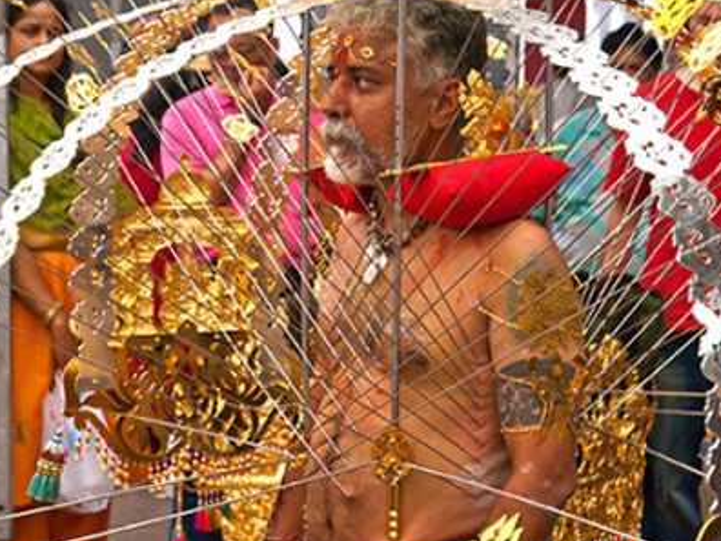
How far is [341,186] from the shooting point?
301 centimetres

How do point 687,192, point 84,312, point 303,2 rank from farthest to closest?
point 84,312 > point 303,2 > point 687,192

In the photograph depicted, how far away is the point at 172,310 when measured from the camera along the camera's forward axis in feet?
11.8

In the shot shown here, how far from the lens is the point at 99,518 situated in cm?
517

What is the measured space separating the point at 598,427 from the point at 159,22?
3.17 ft

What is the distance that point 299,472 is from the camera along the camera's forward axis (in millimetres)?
3229

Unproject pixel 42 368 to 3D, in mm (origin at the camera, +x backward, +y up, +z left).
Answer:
(-5004, -247, 797)

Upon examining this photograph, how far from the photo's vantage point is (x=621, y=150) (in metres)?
4.73

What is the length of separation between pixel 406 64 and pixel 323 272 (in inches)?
22.4

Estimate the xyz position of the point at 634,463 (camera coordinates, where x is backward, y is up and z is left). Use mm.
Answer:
(-3395, -330, -468)

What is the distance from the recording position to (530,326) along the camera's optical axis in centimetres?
279

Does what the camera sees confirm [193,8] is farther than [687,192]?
Yes

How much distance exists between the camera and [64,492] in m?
5.02

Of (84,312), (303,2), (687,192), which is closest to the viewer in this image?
(687,192)

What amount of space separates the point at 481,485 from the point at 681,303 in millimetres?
1723

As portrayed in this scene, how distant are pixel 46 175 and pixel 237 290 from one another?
0.96 metres

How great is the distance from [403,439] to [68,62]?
268 cm

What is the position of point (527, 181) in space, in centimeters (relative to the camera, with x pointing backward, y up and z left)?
(-283, 13, -24)

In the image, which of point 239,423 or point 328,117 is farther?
point 239,423

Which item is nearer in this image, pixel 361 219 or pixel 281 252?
pixel 361 219

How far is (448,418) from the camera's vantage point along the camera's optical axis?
2877 mm

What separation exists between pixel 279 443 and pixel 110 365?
0.34 metres

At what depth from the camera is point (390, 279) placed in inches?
116
